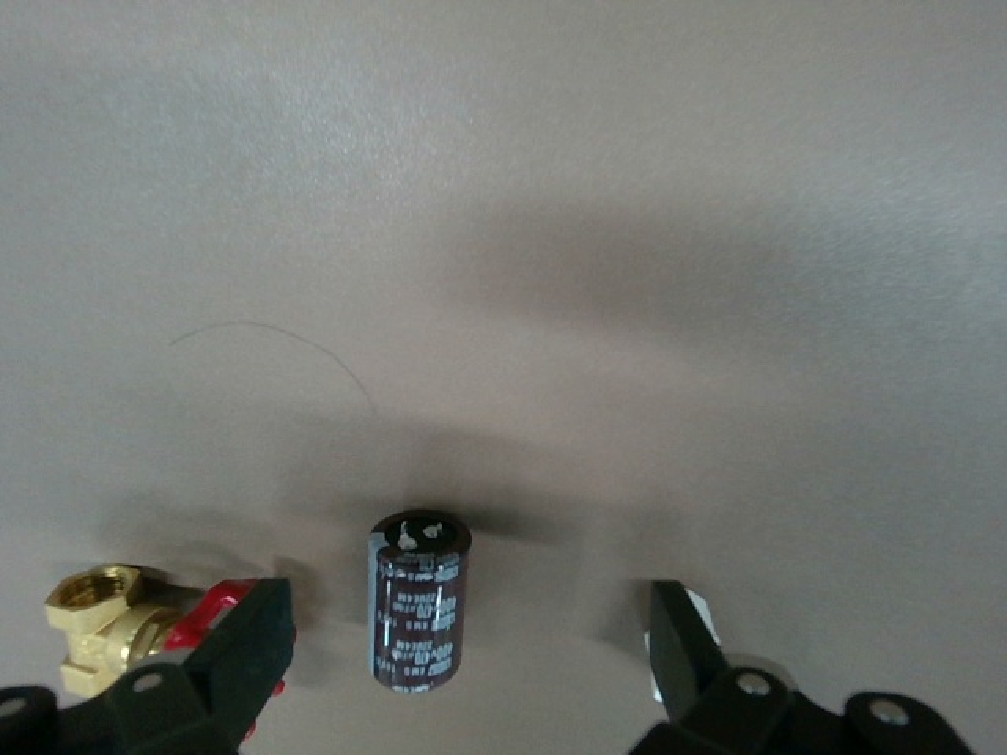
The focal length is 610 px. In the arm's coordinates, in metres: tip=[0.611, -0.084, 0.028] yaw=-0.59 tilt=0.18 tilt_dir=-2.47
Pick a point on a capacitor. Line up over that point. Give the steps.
Capacitor: at (417, 549)
Spot straight below the gripper: (481, 551)
Offset right in the image ≈ -0.016 m
Offset up in the image ≈ 0.012 m
Image right, in the arm's axes = (cos(yaw), sin(yaw)) = (cos(-0.59), sin(-0.59)) = (0.831, -0.556)
Image up, in the arm's axes = (-sin(yaw), cos(yaw)) = (0.556, 0.831)
Move = offset right × image right + offset up × image up = -0.016 × (0.831, -0.556) + 0.012 × (0.556, 0.831) = (-0.007, 0.019) m
Target = tip + move = (0.611, -0.084) + (-0.007, 0.019) = (0.604, -0.065) m
Length of the move = √((-0.007)² + 0.019²) = 0.02025 m
Already lined up (within 0.02 m)? 0.02025 ≥ 0.02, so no
